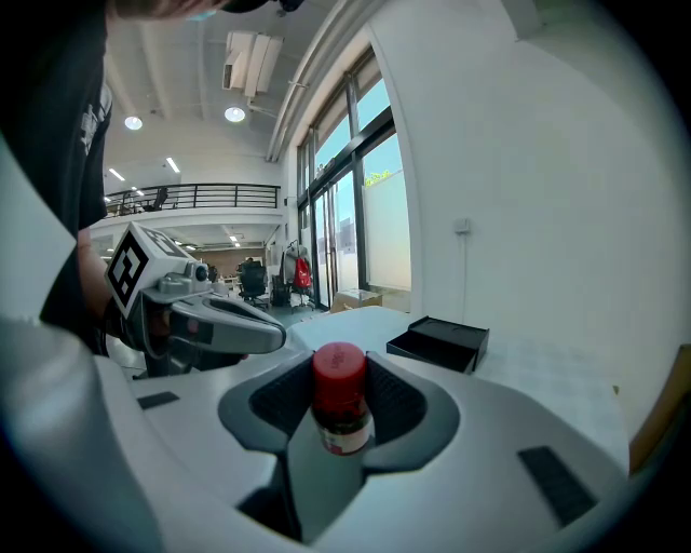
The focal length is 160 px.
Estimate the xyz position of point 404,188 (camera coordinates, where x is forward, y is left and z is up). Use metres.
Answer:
(1.459, -0.600, 0.860)

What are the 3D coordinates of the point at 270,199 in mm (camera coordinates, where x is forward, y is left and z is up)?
(4707, 2378, 2427)

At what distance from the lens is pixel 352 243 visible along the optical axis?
2264 mm

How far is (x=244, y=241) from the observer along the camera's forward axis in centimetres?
493.5

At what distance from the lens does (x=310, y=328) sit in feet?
2.462

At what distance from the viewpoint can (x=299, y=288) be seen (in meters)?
3.159

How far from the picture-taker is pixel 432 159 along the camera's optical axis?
2.833ft

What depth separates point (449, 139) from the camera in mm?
729

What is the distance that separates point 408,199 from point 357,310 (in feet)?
2.812

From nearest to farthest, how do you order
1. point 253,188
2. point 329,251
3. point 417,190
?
point 417,190, point 329,251, point 253,188

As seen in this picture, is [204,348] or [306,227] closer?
[204,348]

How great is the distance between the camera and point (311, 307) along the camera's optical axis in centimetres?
358.2

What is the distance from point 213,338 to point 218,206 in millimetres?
5680

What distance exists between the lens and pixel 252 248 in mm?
5199

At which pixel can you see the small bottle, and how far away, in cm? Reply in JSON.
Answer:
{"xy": [341, 398], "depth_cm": 7.8}

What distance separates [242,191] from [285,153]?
5.850 feet

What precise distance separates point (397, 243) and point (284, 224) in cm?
382.5

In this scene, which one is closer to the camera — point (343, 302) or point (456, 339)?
point (456, 339)
